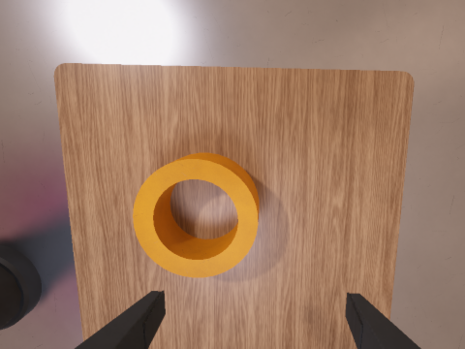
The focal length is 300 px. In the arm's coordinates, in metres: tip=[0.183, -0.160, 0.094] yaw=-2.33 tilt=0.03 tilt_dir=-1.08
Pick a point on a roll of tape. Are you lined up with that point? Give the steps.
Roll of tape: pixel (180, 243)
Spot straight below the gripper: (260, 217)
Error right in the picture ≈ -0.079 m
Error up in the picture ≈ -0.020 m
Picture right, in the arm's axes = (cos(yaw), sin(yaw)) = (cos(-2.33), sin(-2.33)) = (-0.688, -0.725)
Picture up, in the arm's axes = (-sin(yaw), cos(yaw)) = (0.725, -0.688)
Move = error right × picture right + error up × picture up = -0.079 × (-0.688, -0.725) + (-0.020) × (0.725, -0.688) = (0.040, 0.071) m
New position = tip + move = (0.183, -0.160) + (0.040, 0.071) = (0.223, -0.089) m
Length of the move = √(0.040² + 0.071²) = 0.081 m
Lined up (within 0.02 m)? 0.081 ≥ 0.02, so no
